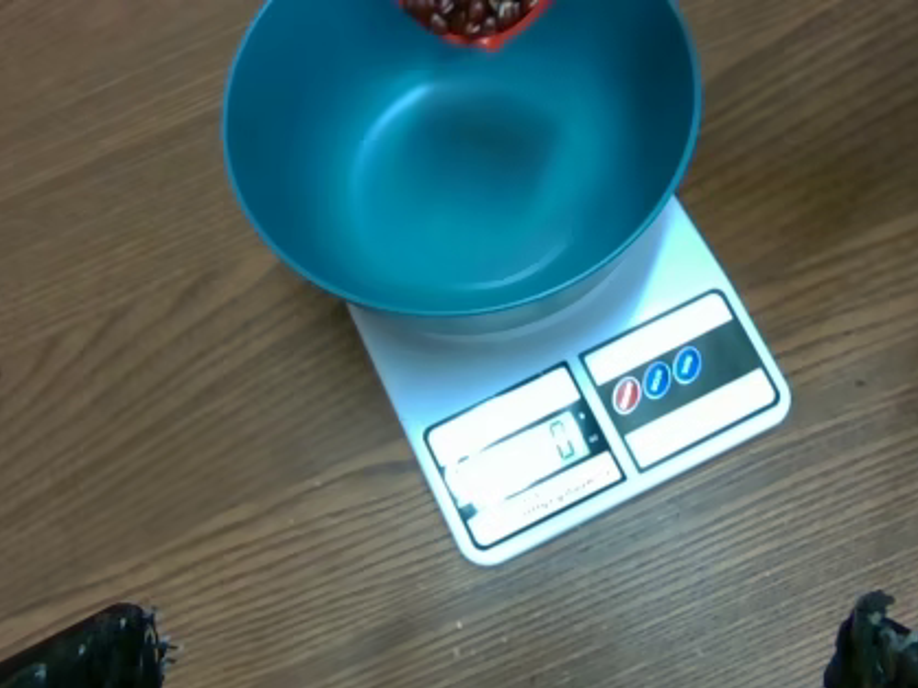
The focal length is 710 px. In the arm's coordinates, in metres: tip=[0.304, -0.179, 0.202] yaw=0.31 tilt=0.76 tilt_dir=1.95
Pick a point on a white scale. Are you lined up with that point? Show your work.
White scale: at (570, 439)
Spot straight below the gripper: (537, 629)
Error right in the image ≈ 0.015 m
Error up in the image ≈ 0.075 m
Image right, in the arm's axes = (cos(yaw), sin(yaw)) = (cos(0.31), sin(0.31)) = (0.952, 0.305)
Image up, in the arm's axes = (-sin(yaw), cos(yaw)) = (-0.305, 0.952)
Move = error right * image right + error up * image up = 0.015 * (0.952, 0.305) + 0.075 * (-0.305, 0.952) = (-0.009, 0.076) m
Goal = tip + move = (0.304, -0.179) + (-0.009, 0.076) = (0.295, -0.103) m
Length of the move = sqrt((-0.009)^2 + 0.076^2) = 0.077 m
Lined up (within 0.02 m)? 0.077 >= 0.02, so no
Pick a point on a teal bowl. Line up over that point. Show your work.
Teal bowl: at (459, 174)
Spot straight below the gripper: (537, 629)
Error right in the image ≈ -0.031 m
Error up in the image ≈ 0.187 m
Image right, in the arm's axes = (cos(yaw), sin(yaw)) = (cos(0.31), sin(0.31)) = (0.952, 0.305)
Image up, in the arm's axes = (-sin(yaw), cos(yaw)) = (-0.305, 0.952)
Move = error right * image right + error up * image up = -0.031 * (0.952, 0.305) + 0.187 * (-0.305, 0.952) = (-0.087, 0.169) m
Goal = tip + move = (0.304, -0.179) + (-0.087, 0.169) = (0.217, -0.010) m
Length of the move = sqrt((-0.087)^2 + 0.169^2) = 0.190 m
Lined up to begin with (within 0.02 m)? 0.190 >= 0.02, so no
